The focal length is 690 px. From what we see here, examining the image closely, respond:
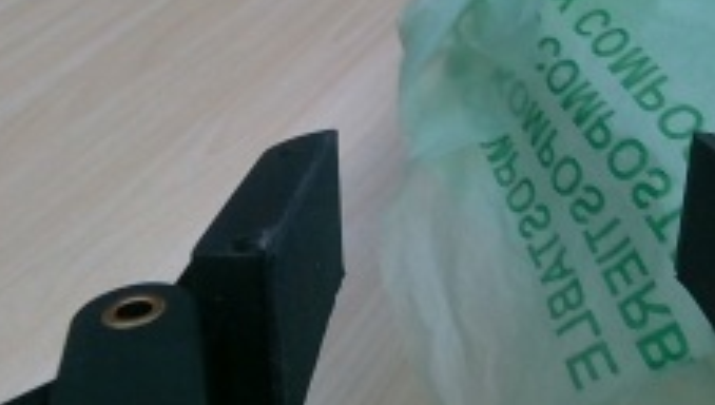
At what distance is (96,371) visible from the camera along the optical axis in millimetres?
62

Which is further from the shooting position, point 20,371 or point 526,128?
point 20,371

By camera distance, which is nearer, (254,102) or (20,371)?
(20,371)

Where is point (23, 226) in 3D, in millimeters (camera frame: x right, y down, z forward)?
(-138, 9, 310)

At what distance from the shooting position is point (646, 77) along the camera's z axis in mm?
136

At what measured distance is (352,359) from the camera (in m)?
0.274

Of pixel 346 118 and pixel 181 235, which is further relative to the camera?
pixel 346 118

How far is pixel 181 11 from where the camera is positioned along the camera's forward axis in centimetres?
39.7

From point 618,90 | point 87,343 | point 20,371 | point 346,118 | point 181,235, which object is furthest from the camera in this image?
point 346,118

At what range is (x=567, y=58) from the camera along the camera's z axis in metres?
0.146

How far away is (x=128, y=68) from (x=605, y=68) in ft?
0.942

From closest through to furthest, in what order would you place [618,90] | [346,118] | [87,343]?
[87,343]
[618,90]
[346,118]

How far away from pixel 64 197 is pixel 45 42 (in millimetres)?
108

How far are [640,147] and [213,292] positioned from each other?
94mm

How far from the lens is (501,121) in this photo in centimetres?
15.9

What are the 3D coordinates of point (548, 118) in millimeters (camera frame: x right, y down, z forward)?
(43, -19, 149)

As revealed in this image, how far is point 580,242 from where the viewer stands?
0.143 meters

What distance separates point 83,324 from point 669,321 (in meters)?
0.095

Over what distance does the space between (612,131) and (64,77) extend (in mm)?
305

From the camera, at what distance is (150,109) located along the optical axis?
35.1cm

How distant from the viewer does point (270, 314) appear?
0.245ft

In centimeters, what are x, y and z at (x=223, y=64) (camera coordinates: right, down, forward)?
(-7.0, -7.3, 37.0)

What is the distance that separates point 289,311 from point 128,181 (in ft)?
0.863
